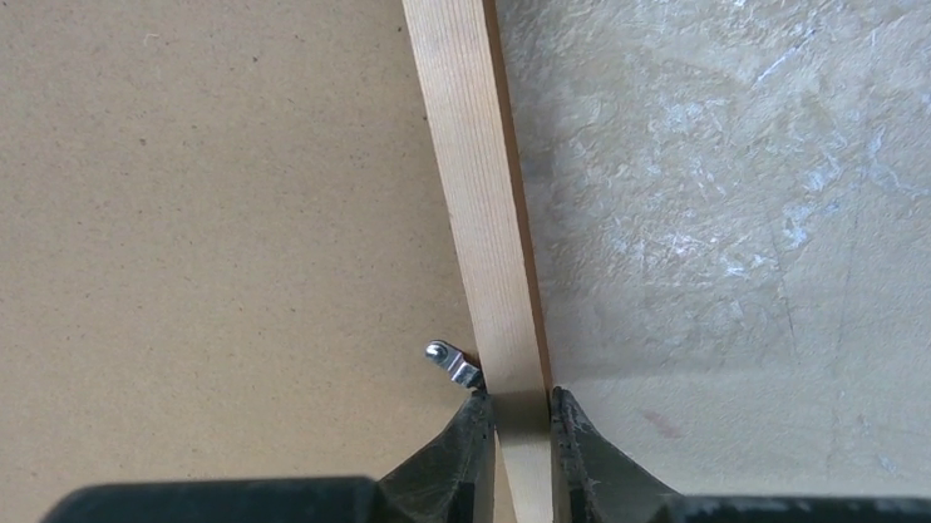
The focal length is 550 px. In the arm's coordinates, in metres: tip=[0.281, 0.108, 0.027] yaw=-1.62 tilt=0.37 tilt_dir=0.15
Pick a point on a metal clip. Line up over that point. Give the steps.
Metal clip: at (449, 361)
Spot straight below the gripper: (525, 405)
Error right in the image ≈ -0.022 m
Error up in the image ≈ 0.007 m
Image right, in the arm's axes = (cos(yaw), sin(yaw)) = (cos(-1.62), sin(-1.62)) = (-0.049, -0.999)
Image up, in the arm's axes = (-sin(yaw), cos(yaw)) = (0.999, -0.049)
Move = error right × image right + error up × image up = -0.022 × (-0.049, -0.999) + 0.007 × (0.999, -0.049) = (0.008, 0.022) m
Target = tip + move = (0.281, 0.108) + (0.008, 0.022) = (0.289, 0.130) m
Length of the move = √(0.008² + 0.022²) = 0.023 m
Lined up already (within 0.02 m)? 0.023 ≥ 0.02, so no
